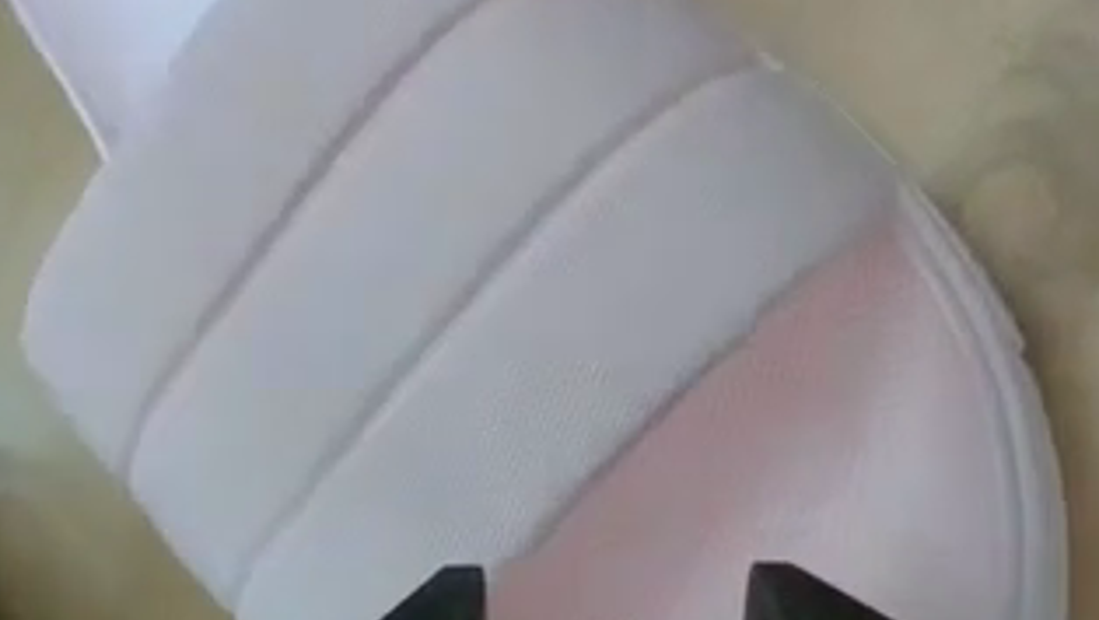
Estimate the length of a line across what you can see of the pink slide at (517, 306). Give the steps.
Actual span ≈ 9.7 cm
Opposite edges: (214, 593), (771, 66)
Apparent span = √((771 − 214)² + (593 − 66)²) = 767 px
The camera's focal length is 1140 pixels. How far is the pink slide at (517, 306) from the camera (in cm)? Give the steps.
Depth = focal length × actual span / apparent span = 1140 × 9.7 / 767 = 14.4 cm
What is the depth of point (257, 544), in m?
0.149
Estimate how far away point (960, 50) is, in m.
0.137
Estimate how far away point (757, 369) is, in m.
0.128
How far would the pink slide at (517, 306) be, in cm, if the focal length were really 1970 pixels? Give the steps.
Depth = focal length × actual span / apparent span = 1970 × 9.7 / 767 = 24.9 cm
